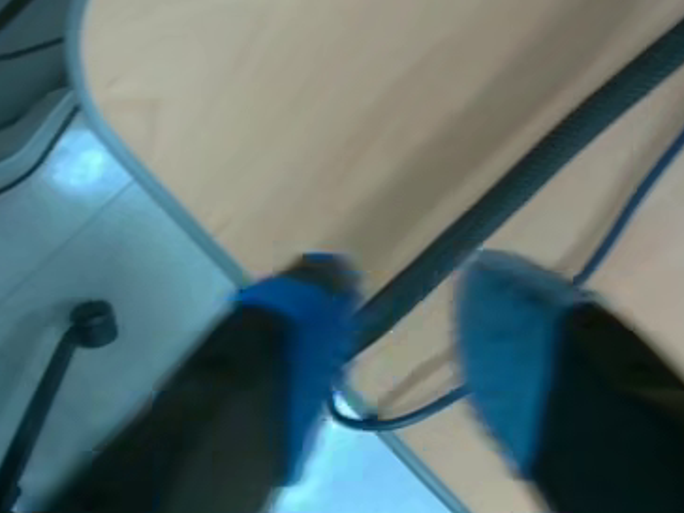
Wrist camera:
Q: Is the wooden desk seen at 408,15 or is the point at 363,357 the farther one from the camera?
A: point at 363,357
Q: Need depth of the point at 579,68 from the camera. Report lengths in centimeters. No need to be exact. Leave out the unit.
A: 29
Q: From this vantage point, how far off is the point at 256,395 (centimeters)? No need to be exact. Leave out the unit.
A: 10
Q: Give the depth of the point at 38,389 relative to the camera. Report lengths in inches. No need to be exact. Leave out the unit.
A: 40
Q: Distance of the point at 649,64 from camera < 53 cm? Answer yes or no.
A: yes
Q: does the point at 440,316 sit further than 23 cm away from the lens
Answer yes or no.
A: yes
